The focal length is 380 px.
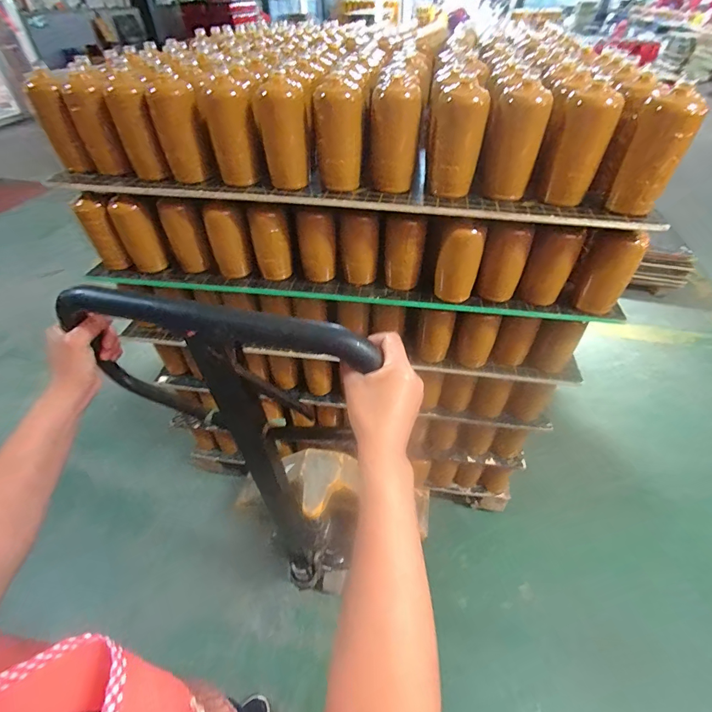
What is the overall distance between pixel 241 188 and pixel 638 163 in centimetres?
68.9

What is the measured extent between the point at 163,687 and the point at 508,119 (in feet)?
2.664

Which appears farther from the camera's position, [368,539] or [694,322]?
[694,322]

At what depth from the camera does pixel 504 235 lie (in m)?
0.728

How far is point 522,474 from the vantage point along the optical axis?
1.547m

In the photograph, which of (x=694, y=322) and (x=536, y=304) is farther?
(x=694, y=322)

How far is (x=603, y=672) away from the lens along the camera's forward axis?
1100mm

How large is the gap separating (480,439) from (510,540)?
484 millimetres

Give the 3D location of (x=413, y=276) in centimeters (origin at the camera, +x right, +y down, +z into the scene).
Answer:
(12.5, -17.2, 83.0)

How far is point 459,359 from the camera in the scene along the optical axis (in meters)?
0.960

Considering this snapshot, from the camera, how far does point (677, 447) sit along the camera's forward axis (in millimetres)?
1695

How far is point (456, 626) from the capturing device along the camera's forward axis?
3.945 ft

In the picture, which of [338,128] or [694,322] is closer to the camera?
[338,128]

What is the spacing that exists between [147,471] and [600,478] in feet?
6.037

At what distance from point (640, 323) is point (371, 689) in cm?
261.4

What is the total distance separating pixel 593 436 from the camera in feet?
5.527

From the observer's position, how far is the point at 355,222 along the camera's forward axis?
781 mm

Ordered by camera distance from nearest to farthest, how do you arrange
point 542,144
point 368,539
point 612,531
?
point 368,539 → point 542,144 → point 612,531

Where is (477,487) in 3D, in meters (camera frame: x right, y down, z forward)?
(0.431, 0.468, 1.353)

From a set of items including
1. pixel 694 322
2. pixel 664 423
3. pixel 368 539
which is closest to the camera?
pixel 368 539

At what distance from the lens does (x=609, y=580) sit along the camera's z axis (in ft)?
4.182

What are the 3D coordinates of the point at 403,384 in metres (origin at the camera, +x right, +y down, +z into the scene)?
(0.046, 0.027, 0.362)

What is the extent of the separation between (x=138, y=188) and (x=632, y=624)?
1780mm
